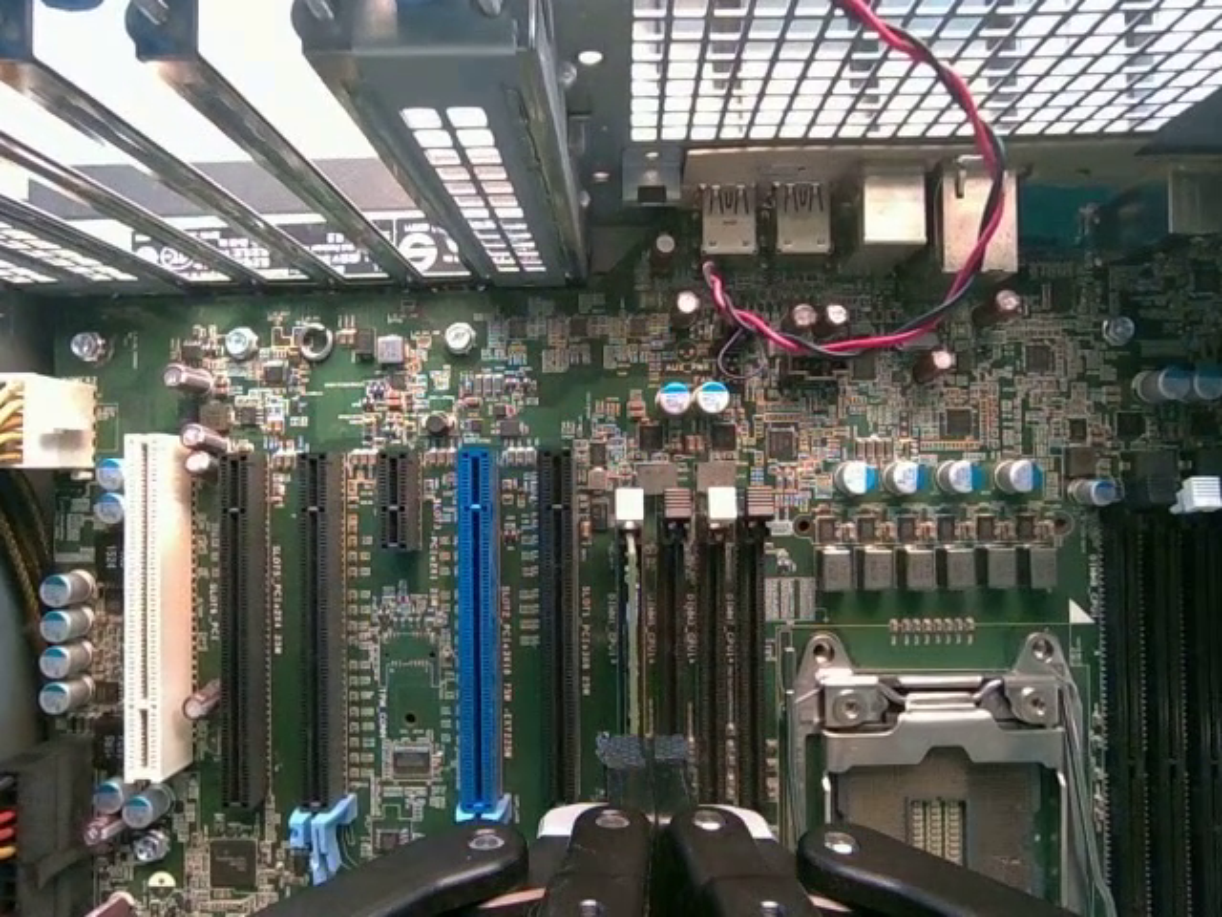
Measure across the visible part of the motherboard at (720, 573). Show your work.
Real size ≈ 27.2 cm
Edge pixels: (61, 576), (1102, 572)
Size in pixels = √((1102 - 61)² + (576 - 572)²) = 1041 px
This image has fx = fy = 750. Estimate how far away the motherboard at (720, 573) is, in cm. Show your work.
Distance = focal length × real size / size in pixels = 750 × 27.2 / 1041 = 19.6 cm
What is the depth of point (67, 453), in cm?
19.1
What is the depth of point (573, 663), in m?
0.193
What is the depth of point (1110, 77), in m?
0.137
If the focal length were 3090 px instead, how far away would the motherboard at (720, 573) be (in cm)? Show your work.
Distance = focal length × real size / size in pixels = 3090 × 27.2 / 1041 = 80.7 cm
